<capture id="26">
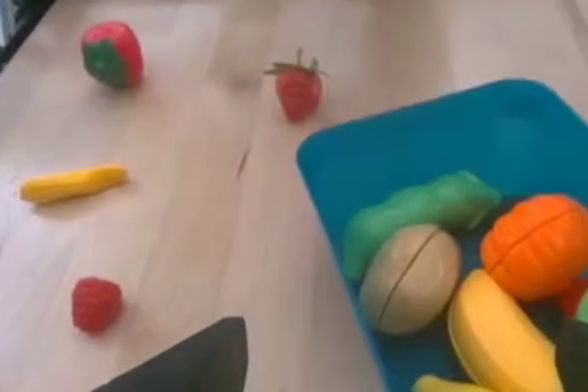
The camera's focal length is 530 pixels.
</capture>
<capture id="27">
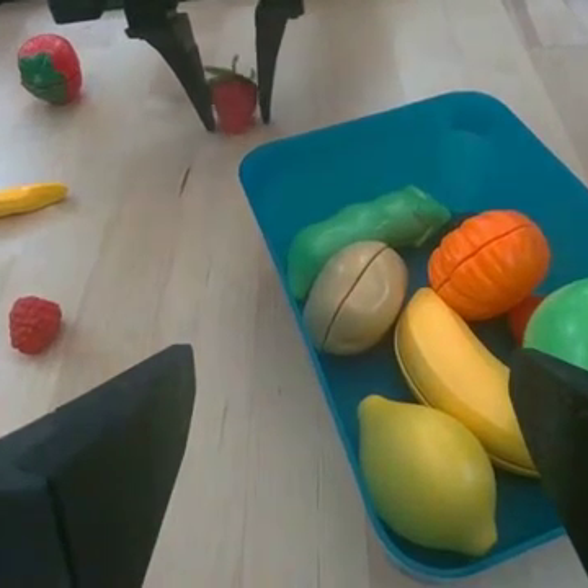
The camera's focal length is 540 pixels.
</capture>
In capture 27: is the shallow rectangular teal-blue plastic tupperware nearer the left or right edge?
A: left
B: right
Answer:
B
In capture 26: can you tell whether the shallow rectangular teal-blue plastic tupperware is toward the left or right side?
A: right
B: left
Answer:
A
